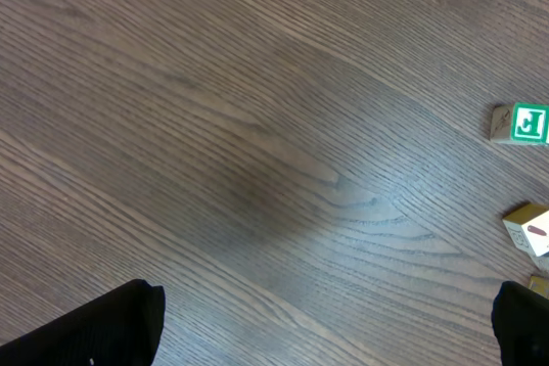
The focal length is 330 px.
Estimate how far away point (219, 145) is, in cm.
29.2
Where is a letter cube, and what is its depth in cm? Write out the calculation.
Position in the image: (534, 226)
Opposite edges: (524, 207), (547, 251)
Size in the image = √((547 - 524)² + (251 - 207)²) = 50 px
True size ≈ 4.1 cm
Distance from the camera = focal length · true size / size in the image = 330 · 4.1 / 50 = 27.1 cm
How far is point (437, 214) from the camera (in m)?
0.300
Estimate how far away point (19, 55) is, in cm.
28.4
